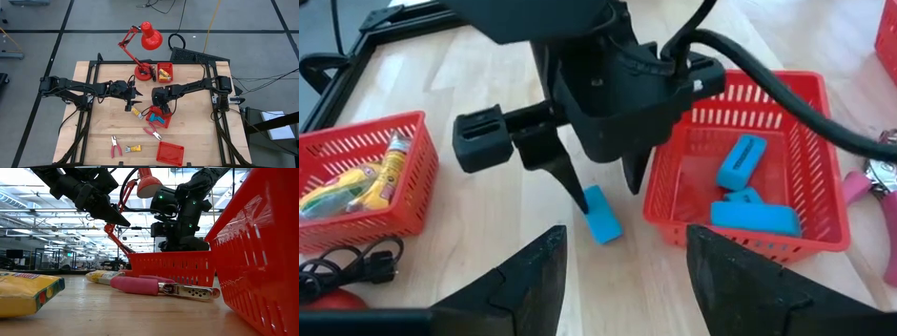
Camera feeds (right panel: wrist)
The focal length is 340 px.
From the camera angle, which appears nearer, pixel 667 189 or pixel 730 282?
pixel 730 282

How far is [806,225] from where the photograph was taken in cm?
22.5

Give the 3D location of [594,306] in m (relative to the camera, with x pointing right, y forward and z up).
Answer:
(-0.002, 0.237, -0.099)

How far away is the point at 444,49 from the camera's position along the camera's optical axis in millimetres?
502

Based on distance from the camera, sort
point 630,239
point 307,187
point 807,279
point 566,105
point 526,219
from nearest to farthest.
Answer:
point 807,279 < point 566,105 < point 630,239 < point 526,219 < point 307,187

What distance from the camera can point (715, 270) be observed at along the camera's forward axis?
84mm

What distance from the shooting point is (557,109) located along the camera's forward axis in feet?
0.67

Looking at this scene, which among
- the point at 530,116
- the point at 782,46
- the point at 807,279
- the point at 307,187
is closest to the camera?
the point at 807,279

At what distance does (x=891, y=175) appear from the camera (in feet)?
0.82

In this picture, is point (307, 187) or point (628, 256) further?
point (307, 187)

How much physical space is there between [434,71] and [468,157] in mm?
341

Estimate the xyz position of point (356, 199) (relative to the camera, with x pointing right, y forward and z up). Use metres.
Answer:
(-0.195, 0.268, -0.025)

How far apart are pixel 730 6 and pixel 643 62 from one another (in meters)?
0.36

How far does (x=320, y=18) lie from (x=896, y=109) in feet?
12.84

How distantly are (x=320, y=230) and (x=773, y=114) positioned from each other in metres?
0.38

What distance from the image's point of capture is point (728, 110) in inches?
12.03

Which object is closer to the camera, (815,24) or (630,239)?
(630,239)

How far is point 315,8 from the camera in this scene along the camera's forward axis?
3.06 meters

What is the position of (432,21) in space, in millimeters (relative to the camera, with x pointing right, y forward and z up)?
(-261, 532, 230)

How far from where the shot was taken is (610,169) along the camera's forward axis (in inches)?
12.29

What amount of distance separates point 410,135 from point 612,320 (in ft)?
0.84

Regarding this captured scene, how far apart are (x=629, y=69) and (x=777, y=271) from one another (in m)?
0.12

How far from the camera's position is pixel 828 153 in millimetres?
216
